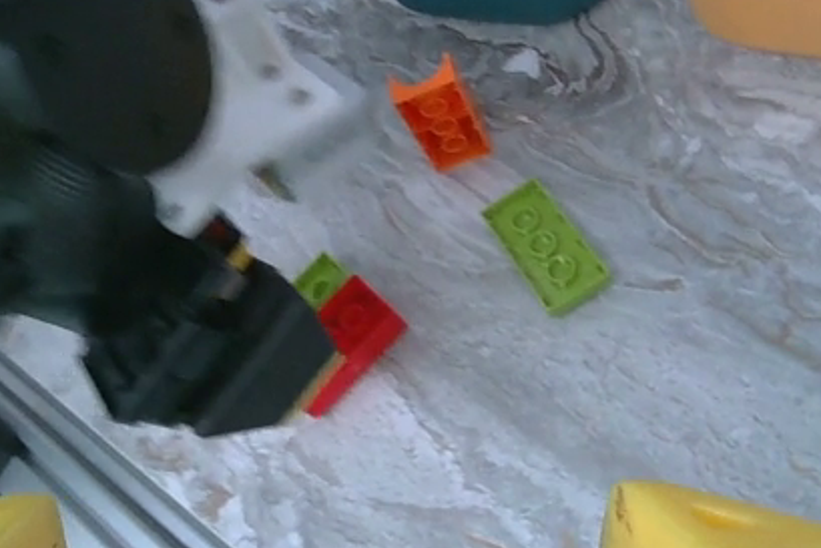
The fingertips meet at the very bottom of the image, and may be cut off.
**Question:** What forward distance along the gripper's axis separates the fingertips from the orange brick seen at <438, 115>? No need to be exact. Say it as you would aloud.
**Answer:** Thirty centimetres

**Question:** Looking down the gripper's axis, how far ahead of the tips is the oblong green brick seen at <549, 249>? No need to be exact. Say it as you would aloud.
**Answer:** Twenty-five centimetres

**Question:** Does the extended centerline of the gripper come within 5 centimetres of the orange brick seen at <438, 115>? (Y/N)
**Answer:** N

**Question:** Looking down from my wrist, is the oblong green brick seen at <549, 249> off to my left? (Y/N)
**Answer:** N

